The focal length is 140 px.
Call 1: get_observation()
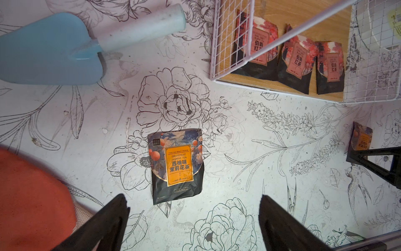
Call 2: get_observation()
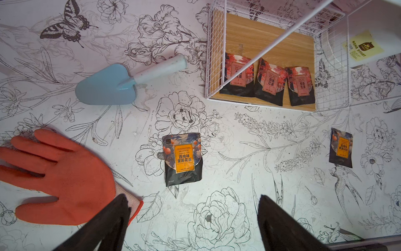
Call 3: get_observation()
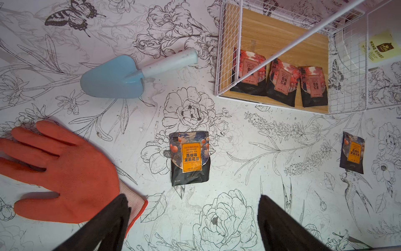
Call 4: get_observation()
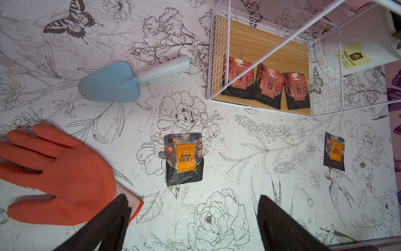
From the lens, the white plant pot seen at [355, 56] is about 0.340m away.
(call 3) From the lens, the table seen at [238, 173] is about 0.292m away.
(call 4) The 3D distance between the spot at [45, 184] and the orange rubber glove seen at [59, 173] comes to 0.019m.
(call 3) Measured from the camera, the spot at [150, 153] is 0.255m away.
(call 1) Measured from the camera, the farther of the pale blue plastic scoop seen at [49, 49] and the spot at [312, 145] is the spot at [312, 145].
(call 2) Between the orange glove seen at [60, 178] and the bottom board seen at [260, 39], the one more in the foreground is the orange glove.
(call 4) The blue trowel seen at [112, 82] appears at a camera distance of 0.257m.
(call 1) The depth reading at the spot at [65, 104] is 0.163m.
